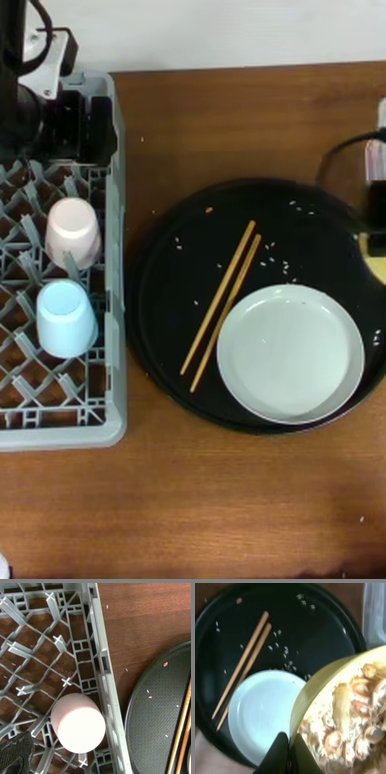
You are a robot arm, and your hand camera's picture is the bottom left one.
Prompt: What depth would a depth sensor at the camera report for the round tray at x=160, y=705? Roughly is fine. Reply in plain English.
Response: It's about 34 centimeters away.

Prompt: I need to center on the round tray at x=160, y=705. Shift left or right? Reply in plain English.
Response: That's right.

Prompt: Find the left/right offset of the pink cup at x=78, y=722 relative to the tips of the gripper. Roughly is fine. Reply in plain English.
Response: Maybe 5 centimeters left.

